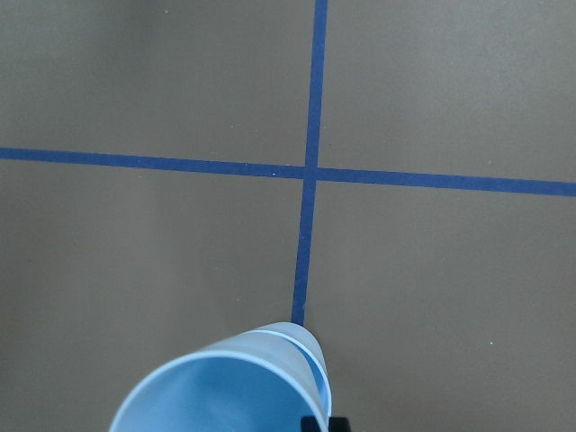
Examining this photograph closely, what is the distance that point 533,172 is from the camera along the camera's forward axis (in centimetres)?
30.0

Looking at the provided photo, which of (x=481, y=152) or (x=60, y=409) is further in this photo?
(x=60, y=409)

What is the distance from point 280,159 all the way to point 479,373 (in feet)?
0.706

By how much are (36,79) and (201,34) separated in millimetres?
155

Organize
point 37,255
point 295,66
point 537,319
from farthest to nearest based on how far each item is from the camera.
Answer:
point 37,255
point 295,66
point 537,319

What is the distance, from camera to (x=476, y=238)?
303mm

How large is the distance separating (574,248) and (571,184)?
4.6 cm

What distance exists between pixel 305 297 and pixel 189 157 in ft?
0.480

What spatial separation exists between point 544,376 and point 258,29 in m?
0.338

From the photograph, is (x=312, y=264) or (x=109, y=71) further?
(x=109, y=71)

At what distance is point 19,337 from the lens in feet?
1.155

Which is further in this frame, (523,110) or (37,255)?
(37,255)

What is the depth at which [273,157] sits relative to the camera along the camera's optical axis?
329 millimetres

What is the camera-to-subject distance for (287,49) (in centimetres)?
33.4

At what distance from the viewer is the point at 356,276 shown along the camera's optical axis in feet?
1.029

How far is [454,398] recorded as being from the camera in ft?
0.978

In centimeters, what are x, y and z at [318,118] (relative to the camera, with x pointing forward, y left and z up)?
(32.6, -2.4, 7.6)

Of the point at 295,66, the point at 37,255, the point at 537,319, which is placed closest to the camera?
the point at 537,319

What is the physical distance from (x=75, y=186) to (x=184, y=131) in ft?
0.351

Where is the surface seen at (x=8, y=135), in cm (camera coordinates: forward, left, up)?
(36.7, 24.8, 7.0)

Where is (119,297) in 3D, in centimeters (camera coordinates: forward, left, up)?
(34.1, 13.9, -6.8)

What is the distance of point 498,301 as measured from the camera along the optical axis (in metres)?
0.298

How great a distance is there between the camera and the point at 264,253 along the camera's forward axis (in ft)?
1.068
